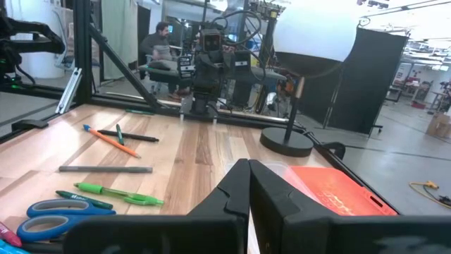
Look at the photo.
- Robot, how far forward along the approach axis is the blue-handled scissors from your fingertips (millimetres)?
- 134 millimeters
- Please estimate how far the green pen at (135, 198) lies ahead of the gripper tips along its pointing axis. Report lengths in millimetres.
- 188 millimeters
- Across and up/down, how far is the blue-handled scissors from where the TCP is pointing (millimetres)?
- 235 millimeters to the left, 142 millimeters down
- Move the jaws to point at the green pen at (135, 198): how far each way (millimetres)?
- 147 millimeters to the left, 163 millimeters down
